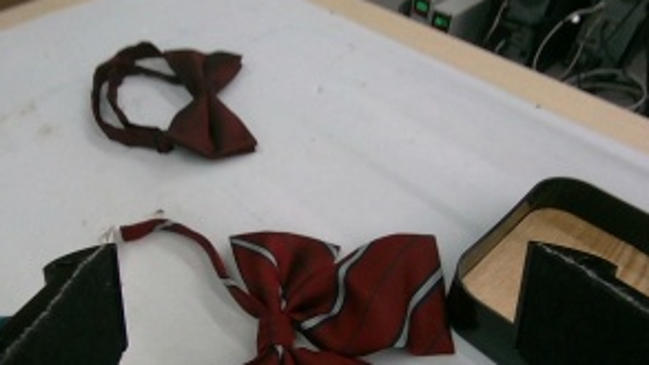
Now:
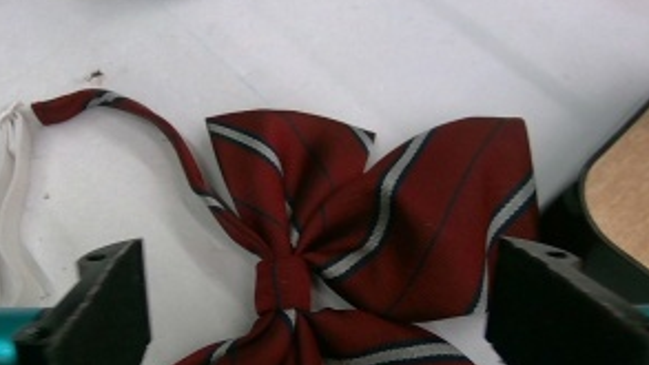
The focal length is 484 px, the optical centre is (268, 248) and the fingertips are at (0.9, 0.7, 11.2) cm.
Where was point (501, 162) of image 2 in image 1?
[418, 259]
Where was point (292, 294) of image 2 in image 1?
[280, 337]
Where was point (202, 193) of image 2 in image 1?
[224, 277]
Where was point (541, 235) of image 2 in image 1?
[446, 307]
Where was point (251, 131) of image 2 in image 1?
[258, 242]
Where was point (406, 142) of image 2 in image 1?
[356, 249]
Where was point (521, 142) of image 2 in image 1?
[432, 248]
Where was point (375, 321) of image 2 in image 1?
[334, 356]
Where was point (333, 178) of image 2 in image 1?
[310, 271]
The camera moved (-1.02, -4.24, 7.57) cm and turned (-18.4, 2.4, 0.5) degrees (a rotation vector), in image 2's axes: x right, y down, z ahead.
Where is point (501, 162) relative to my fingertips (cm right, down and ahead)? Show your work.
In image 1: (418, 259)
Lens distortion: small
With the camera's turn undone = (418, 259) rotated by (18.4, -2.4, -0.5) degrees = (402, 99)
Parallax in x = 402 - 501 = -99 px
Pixels from centre = 402 - 268 = 134 px
Depth = (focal length · move right - pixels from centre · move ahead) / parallax = (484 · (-1.02) - 134 · 7.57) / (-99) = (-493.68 - 1014.38) / (-99) = -1508.06 / (-99) = 15.2 cm
Right of the camera = (x - centre x) · depth / focal length = (501 - 268) · 15.2 / 484 = 7.3 cm
Down from the camera = (y - centre y) · depth / focal length = (162 - 248) · 15.2 / 484 = -2.7 cm
Offset = (right, down, depth) - fingertips = (7.3, -2.7, 15.2) - (0.9, 0.7, 11.2) = (6.4, -3.4, 4.0) cm
Between the fingers? no
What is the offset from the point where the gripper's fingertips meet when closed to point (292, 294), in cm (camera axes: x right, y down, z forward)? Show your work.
In image 1: (280, 337)
Lens distortion: small
With the camera's turn undone = (280, 337) rotated by (18.4, -2.4, -0.5) degrees = (260, 180)
Parallax in y = 180 - 294 = -114 px
Pixels from centre = 180 - 248 = -68 px
Depth = (focal length · move down - pixels from centre · move ahead) / parallax = (484 · (-4.24) - (-68) · 7.57) / (-114) = (-2052.16 - (-514.76)) / (-114) = -1537.4 / (-114) = 13.5 cm
Right of the camera = (x - centre x) · depth / focal length = (292 - 268) · 13.5 / 484 = 0.7 cm
Down from the camera = (y - centre y) · depth / focal length = (294 - 248) · 13.5 / 484 = 1.3 cm
Offset = (right, down, depth) - fingertips = (0.7, 1.3, 13.5) - (0.9, 0.7, 11.2) = (-0.2, 0.6, 2.3) cm
Between the fingers? no
